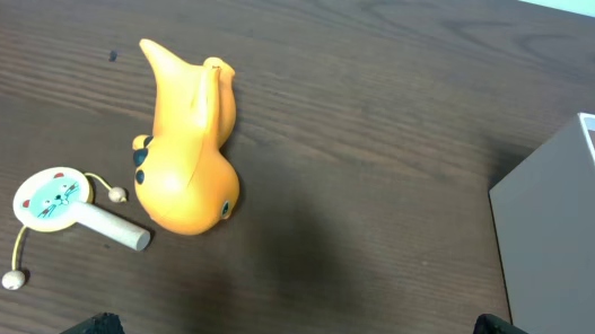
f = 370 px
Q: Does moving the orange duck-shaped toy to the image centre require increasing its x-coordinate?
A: Yes.
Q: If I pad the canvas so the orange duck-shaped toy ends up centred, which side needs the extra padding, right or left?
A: Left.
